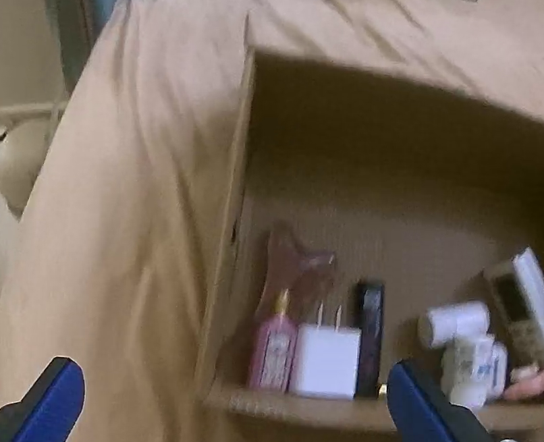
The distance between the lens and the spot at 530,168 is 279 millimetres.
The estimated distance from the spot at 7,185 to the spot at 221,105 is 675 millimetres.
The spot at 461,274 sits 296 millimetres from the camera.
The segment joining the spot at 461,274 and the spot at 530,168 has a length of 101 millimetres.
The spot at 67,15 and the spot at 278,424 sit about 518 millimetres from each other.
The camera is separated from the spot at 516,244 by 309 millimetres.
The scene depth at the spot at 67,15 is 443 millimetres.
